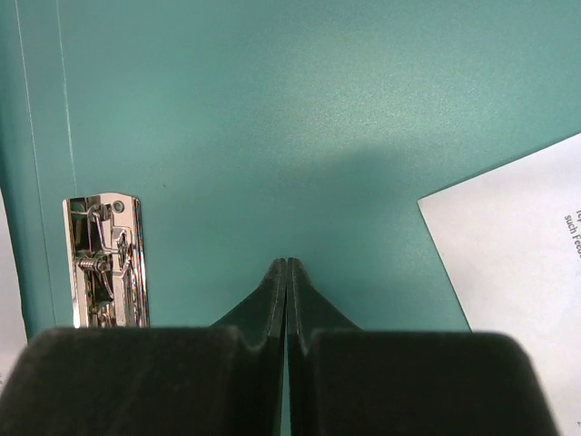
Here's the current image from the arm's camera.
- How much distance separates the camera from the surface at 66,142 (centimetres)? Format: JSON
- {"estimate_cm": 16.6}
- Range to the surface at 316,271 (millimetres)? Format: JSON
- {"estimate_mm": 150}
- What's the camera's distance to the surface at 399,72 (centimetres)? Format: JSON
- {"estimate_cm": 13.2}
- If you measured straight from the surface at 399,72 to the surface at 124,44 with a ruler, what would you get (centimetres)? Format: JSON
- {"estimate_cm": 11.6}
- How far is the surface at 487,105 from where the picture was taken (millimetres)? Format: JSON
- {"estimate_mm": 128}
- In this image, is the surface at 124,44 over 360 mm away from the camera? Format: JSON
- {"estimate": false}
